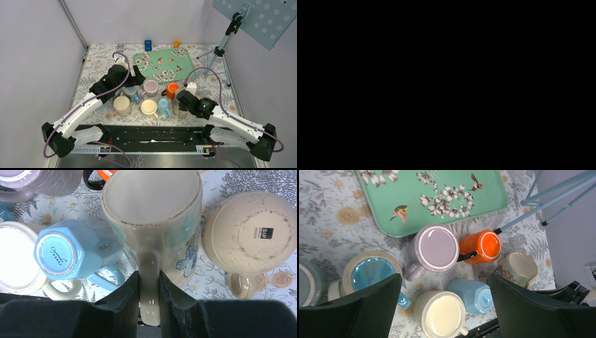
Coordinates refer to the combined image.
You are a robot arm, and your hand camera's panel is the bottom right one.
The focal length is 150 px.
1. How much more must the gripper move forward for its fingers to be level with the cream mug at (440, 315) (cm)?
2.0cm
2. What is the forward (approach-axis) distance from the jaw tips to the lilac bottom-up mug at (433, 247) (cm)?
13.1cm
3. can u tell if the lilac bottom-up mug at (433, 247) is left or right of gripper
Left
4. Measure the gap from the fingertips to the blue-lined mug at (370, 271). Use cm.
13.5cm
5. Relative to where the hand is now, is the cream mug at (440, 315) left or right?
Left
